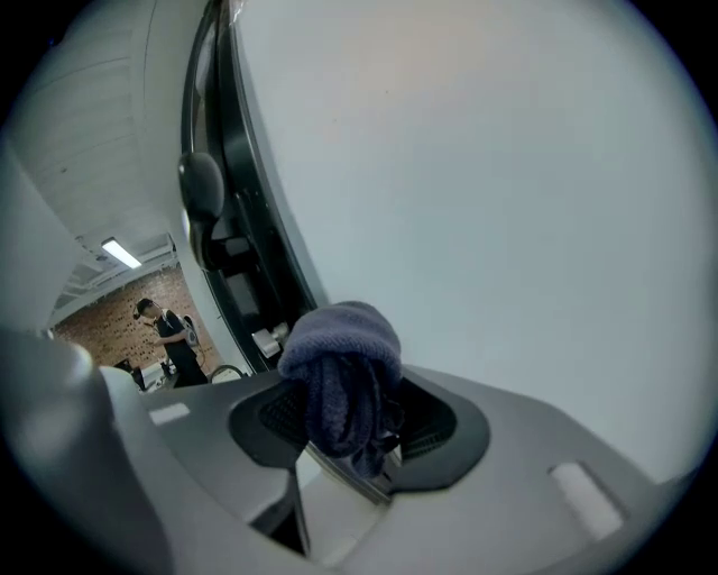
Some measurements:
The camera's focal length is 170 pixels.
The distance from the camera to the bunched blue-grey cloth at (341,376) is 3.2 inches.
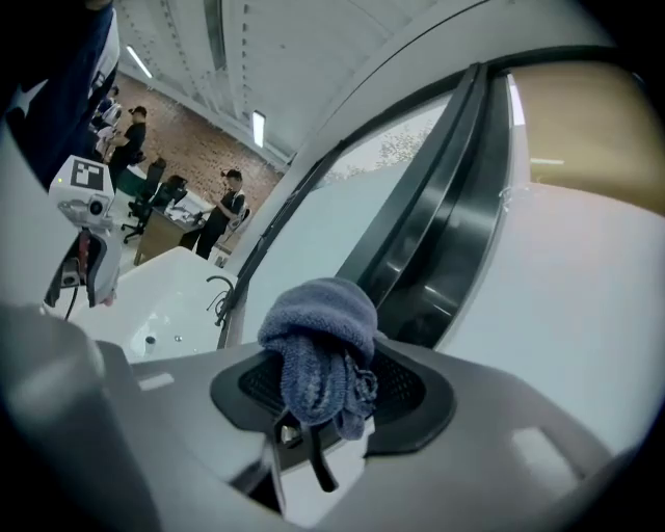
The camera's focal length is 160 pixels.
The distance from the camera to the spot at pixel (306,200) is 62.5 inches.
